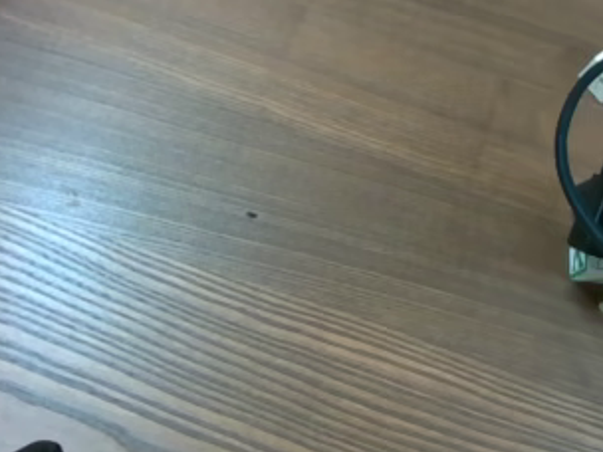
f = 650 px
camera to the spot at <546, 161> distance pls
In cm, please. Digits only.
47.8
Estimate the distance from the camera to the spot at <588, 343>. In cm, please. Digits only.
43.6
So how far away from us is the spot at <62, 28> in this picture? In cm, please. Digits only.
48.8
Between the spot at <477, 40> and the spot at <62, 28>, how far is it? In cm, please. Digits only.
30.9
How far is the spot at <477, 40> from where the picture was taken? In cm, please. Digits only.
50.7
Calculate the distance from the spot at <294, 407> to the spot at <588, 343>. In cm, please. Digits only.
21.2
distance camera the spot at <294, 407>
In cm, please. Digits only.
41.5
